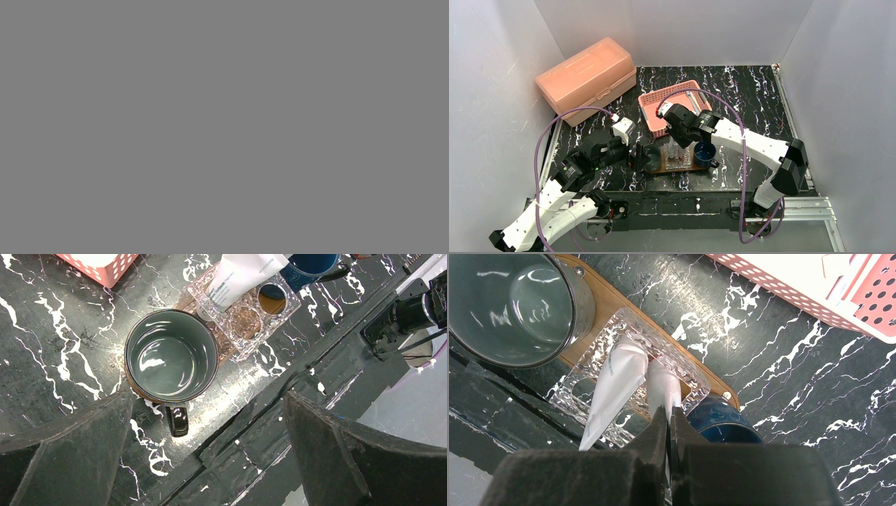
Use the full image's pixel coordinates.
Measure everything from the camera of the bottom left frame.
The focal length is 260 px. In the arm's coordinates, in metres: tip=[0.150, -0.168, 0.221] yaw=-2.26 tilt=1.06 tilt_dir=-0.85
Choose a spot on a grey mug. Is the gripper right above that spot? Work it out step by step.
Grey mug: at (171, 356)
Where the gripper would land: (179, 400)
Error right in the picture ≈ 0.001 m
Error up in the picture ≈ 0.057 m
Picture right, in the arm's axes = (cos(yaw), sin(yaw)) = (cos(-2.26), sin(-2.26)) = (-0.636, -0.772)
Picture up, in the arm's axes = (-sin(yaw), cos(yaw)) = (0.772, -0.636)
Move = error right · picture right + error up · picture up = 0.001 · (-0.636, -0.772) + 0.057 · (0.772, -0.636) = (0.043, -0.037) m
New position = tip + move = (0.150, -0.168) + (0.043, -0.037) = (0.193, -0.205) m
Length of the move = √(0.043² + (-0.037)²) = 0.057 m
Lined up (within 0.02 m)? 0.057 ≥ 0.02, so no
